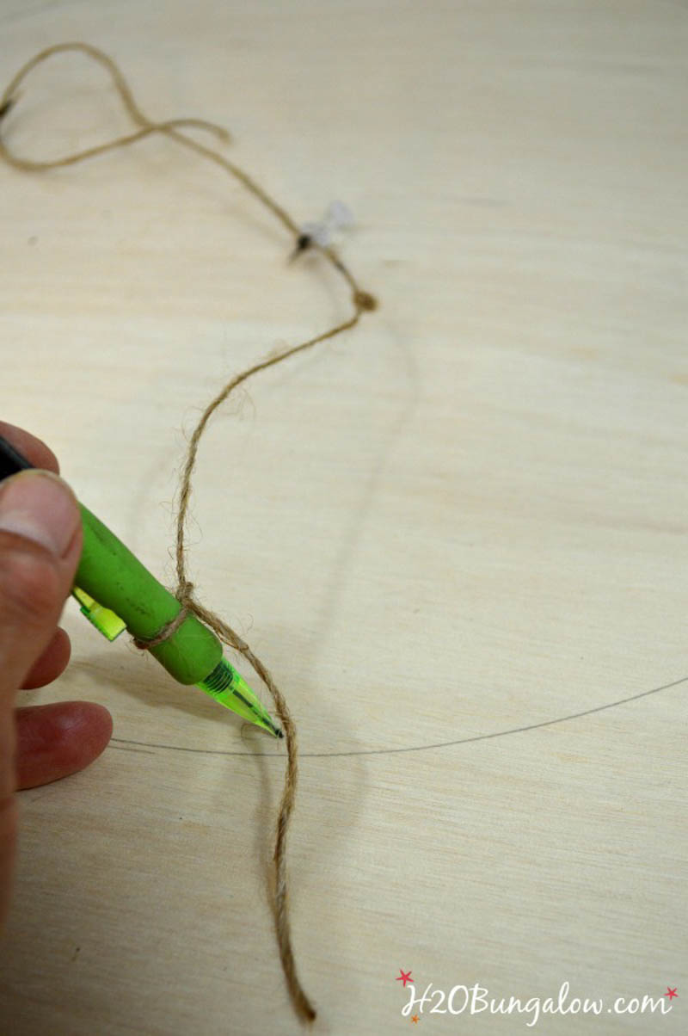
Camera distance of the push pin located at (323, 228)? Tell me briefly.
About 32.1 cm.
